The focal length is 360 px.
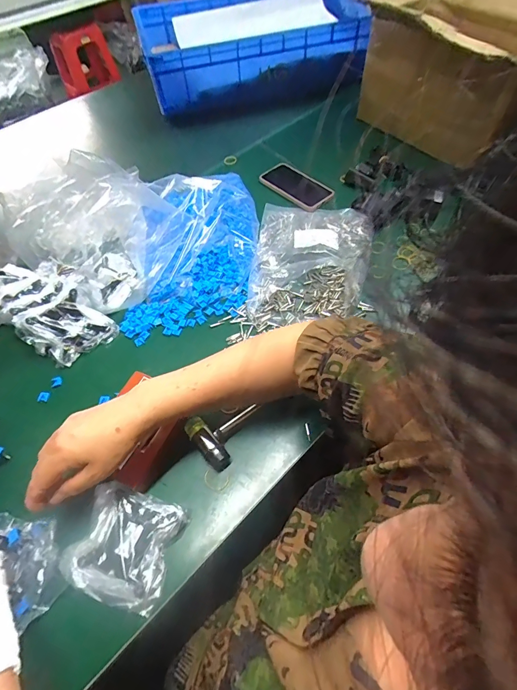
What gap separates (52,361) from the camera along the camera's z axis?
1.882 feet

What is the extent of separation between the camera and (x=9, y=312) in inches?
21.66

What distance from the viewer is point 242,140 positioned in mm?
1165

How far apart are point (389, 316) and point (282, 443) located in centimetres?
28.6

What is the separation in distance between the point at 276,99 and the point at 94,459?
1.088 metres

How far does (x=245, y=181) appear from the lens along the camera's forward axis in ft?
4.253

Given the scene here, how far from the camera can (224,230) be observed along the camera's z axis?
68.1cm

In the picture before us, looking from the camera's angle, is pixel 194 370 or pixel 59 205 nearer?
pixel 194 370

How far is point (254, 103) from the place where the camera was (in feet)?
3.411

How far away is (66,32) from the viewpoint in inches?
82.44

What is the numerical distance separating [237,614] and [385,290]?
0.512 metres

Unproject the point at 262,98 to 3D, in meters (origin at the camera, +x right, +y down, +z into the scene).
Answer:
(0.012, -0.704, 1.025)

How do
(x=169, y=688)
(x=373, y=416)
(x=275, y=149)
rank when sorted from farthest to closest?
(x=275, y=149), (x=169, y=688), (x=373, y=416)

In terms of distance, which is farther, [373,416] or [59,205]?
[59,205]

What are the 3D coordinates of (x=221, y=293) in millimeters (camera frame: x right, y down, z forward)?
(-65, -91, 628)

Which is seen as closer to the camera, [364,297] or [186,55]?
[364,297]

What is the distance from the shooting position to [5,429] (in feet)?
1.699

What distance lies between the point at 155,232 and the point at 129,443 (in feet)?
1.489

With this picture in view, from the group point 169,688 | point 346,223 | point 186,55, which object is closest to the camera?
point 169,688

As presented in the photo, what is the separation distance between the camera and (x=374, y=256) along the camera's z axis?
65.0 centimetres

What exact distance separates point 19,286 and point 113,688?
2.558 ft

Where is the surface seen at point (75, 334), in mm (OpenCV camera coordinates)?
(-291, -17, 569)

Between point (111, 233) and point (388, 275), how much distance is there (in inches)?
21.14
